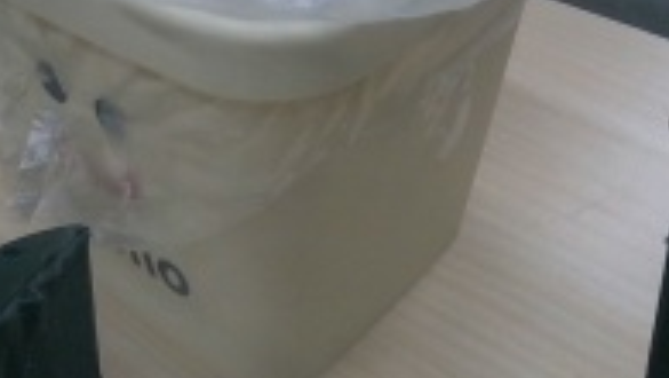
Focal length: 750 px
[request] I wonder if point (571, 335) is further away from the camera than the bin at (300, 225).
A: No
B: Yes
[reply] B
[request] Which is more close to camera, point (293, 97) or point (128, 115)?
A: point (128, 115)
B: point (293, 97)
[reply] B
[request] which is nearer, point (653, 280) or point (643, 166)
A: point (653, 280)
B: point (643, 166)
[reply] A
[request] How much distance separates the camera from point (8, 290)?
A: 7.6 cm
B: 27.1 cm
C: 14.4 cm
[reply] A
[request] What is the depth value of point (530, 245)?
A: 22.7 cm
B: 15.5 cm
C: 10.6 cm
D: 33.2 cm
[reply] D
